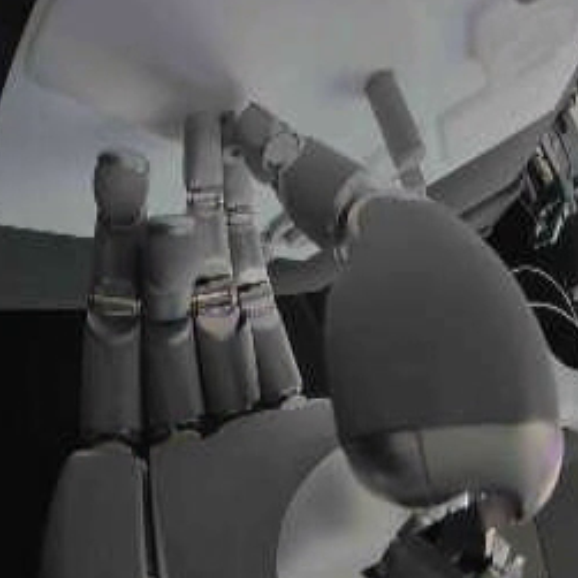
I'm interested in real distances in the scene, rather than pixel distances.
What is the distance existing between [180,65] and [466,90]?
0.194 m

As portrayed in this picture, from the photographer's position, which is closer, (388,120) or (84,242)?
(388,120)

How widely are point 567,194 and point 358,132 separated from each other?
3.606ft

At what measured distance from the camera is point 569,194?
2.494ft

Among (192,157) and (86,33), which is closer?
(86,33)

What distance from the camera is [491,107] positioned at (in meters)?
0.204

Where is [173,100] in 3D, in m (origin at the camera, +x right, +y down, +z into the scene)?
(-0.045, -0.056, 0.103)

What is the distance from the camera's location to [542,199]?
1015 mm

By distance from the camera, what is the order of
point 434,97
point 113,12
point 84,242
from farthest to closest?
point 84,242 > point 434,97 > point 113,12

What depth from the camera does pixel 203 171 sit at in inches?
4.31

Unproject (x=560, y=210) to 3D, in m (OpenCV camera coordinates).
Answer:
(0.954, -0.181, 0.810)

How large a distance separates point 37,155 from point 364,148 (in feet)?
0.652

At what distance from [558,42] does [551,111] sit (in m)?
0.195

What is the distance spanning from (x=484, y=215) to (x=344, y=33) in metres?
1.117

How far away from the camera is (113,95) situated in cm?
9.0

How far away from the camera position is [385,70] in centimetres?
12.8

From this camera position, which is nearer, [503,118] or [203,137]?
[203,137]

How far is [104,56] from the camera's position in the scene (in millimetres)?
76

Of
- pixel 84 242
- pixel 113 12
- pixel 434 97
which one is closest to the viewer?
pixel 113 12

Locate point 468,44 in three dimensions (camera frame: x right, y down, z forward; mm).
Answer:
(103, -109, 133)

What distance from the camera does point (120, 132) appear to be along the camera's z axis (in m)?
0.121

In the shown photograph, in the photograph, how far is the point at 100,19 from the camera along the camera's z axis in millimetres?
65

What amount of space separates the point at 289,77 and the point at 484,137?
0.858 ft
